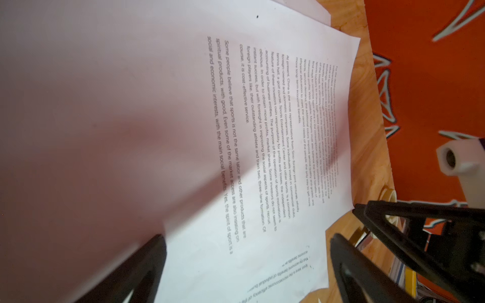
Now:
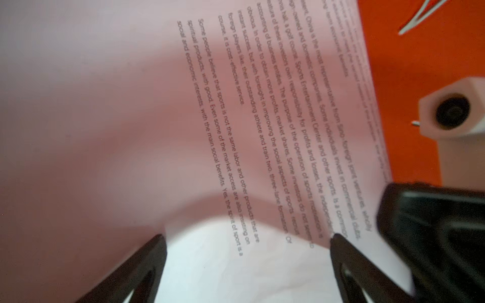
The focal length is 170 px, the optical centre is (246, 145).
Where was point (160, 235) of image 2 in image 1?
on the gripper
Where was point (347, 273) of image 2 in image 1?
on the gripper
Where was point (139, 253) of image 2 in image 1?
on the gripper
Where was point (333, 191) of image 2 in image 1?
moved
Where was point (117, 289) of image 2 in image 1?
on the gripper
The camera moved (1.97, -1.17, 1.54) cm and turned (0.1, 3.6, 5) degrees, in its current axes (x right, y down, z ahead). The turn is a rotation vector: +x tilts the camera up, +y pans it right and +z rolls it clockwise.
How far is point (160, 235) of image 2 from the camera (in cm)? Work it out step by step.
In image 1: it moves with the camera, so can't triangulate
Estimated depth ≈ 9.0 cm
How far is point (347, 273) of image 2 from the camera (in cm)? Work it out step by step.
In image 1: it moves with the camera, so can't triangulate
Estimated depth ≈ 8.1 cm
